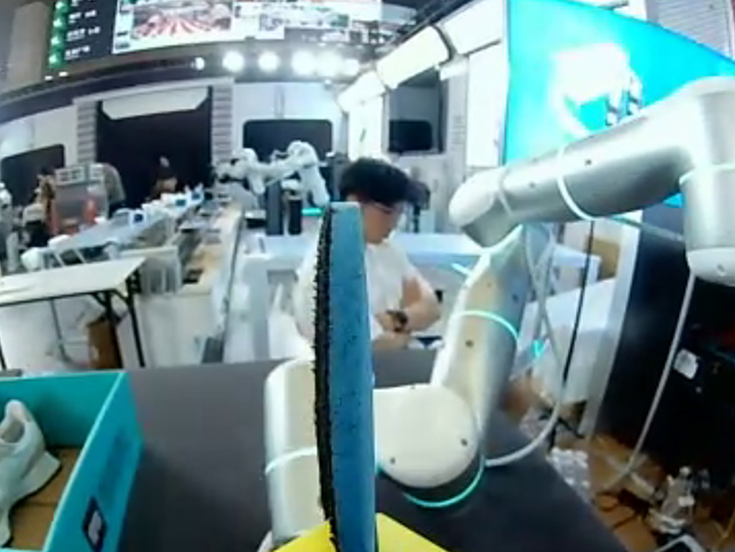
**Which is farther from the spot the photo was taken from, the spot at (x=15, y=231) or the spot at (x=110, y=326)?**
the spot at (x=15, y=231)

**Which is farther from the spot the photo was taken from, the spot at (x=540, y=536) or the spot at (x=44, y=250)?**
the spot at (x=44, y=250)

**Which is farther from the spot the photo was taken from, the spot at (x=293, y=180) or the spot at (x=200, y=7)?**
the spot at (x=200, y=7)

**Looking at this photo, what's the depth of the spot at (x=221, y=487)? Give it in centimeters.**
54 cm

**I'd like to know the distance between the spot at (x=293, y=180) and the spot at (x=540, y=536). Give it in centimeters.**
331 cm

